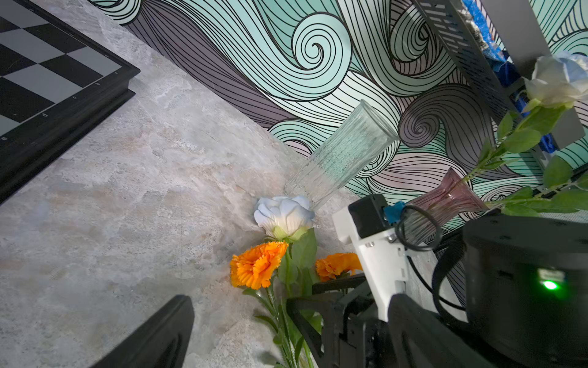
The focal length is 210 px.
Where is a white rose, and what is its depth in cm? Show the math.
Position in the image: (282, 215)
Edges: (254, 218), (313, 217)
Apparent size = √((313 − 254)² + (218 − 217)²) = 59 px
Physical size ≈ 8.2 cm
Distance from the camera = focal length × physical size ÷ apparent size = 210 × 8.2 ÷ 59 = 29.2 cm
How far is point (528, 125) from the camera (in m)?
0.314
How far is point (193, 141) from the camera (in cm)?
32.7
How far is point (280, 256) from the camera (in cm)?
22.7
